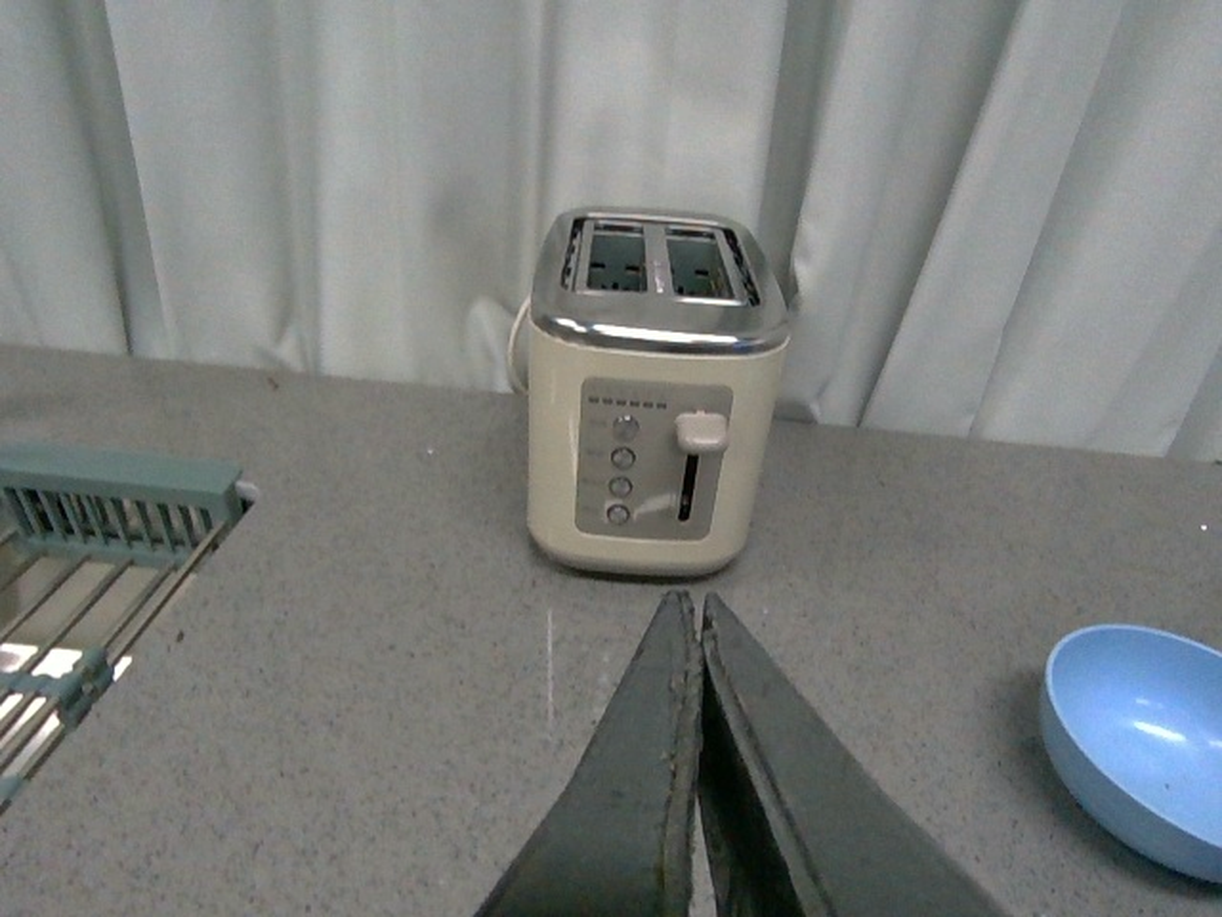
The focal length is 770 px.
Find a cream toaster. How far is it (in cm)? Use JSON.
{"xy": [608, 342], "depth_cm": 41.2}
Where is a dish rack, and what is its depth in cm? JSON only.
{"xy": [104, 530], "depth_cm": 60.6}
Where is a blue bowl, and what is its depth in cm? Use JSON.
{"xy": [1131, 705], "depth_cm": 42.9}
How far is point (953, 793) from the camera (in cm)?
39.1
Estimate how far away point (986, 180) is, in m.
0.572
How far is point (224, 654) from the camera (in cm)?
44.2
